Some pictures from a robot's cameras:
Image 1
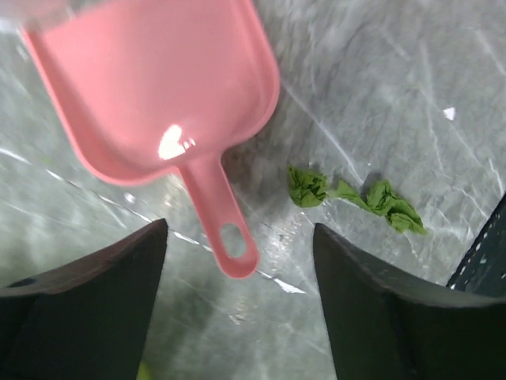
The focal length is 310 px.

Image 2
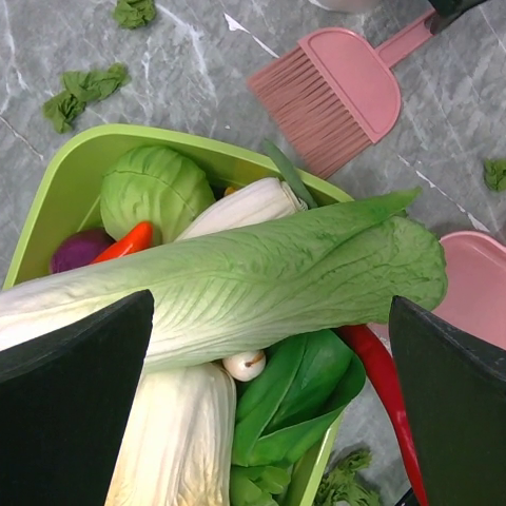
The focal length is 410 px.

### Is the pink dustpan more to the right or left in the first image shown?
Left

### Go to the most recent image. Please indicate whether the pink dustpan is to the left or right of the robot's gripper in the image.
Right

